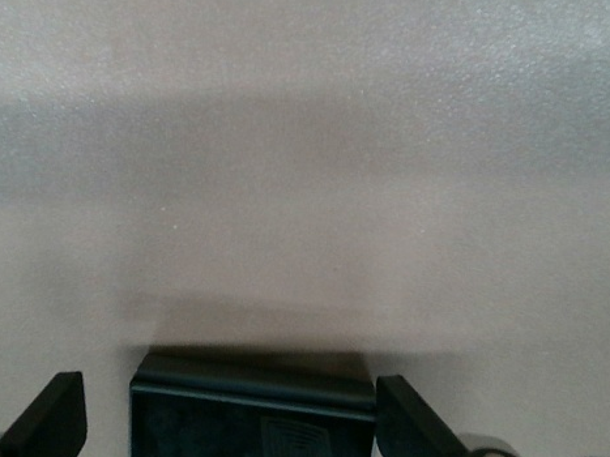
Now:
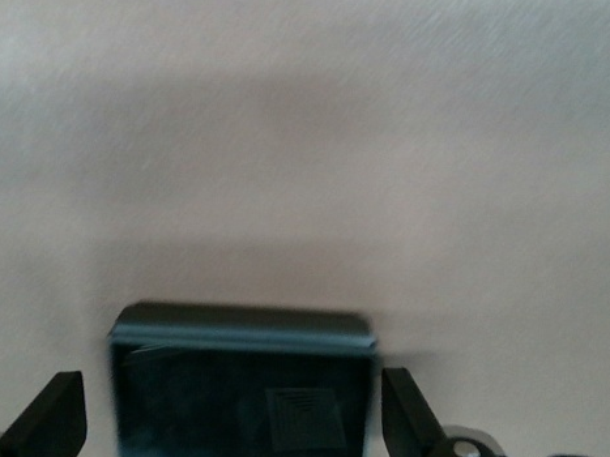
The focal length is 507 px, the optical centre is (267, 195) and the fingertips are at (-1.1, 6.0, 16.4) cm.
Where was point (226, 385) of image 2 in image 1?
[235, 438]
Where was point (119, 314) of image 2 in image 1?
[140, 354]
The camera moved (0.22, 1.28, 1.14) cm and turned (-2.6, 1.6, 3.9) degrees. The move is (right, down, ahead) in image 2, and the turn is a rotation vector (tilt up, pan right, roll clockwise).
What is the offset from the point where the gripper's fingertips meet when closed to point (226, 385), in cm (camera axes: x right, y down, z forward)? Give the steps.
In image 1: (235, 438)
Lens distortion: small
With the camera's turn undone = (235, 438) rotated by (2.6, -1.6, -3.9) degrees = (237, 413)
Parallax in y = 413 − 385 = 28 px
Pixels from centre = 413 − 195 = 218 px
Depth = (focal length × move down − pixels from centre × move ahead) / parallax = (507 × 1.28 − 218 × 1.14) / 28 = (648.96 − 248.52) / 28 = 400.44 / 28 = 14.3 cm
Right of the camera = (x − centre x) × depth / focal length = (226 − 267) × 14.3 / 507 = -1.2 cm
Down from the camera = (y − centre y) × depth / focal length = (385 − 195) × 14.3 / 507 = 5.4 cm
From the fingertips = (right, down, depth) − fingertips = (-1.2, 5.4, 14.3) − (-1.1, 6.0, 16.4) = (-0.1, -0.6, -2.1) cm
Between the fingers? yes
